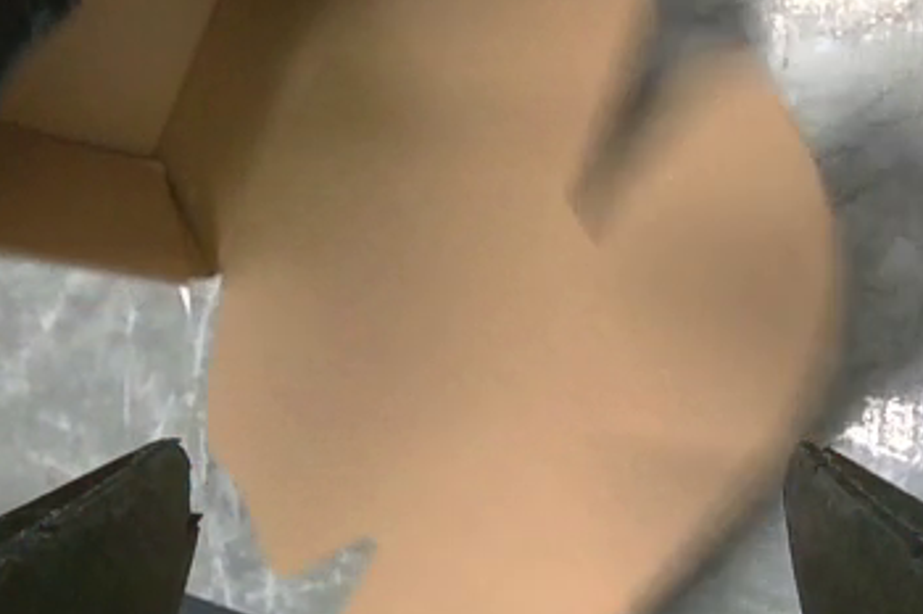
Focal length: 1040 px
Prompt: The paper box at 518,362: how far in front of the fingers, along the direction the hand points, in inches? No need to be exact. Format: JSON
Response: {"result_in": 3}

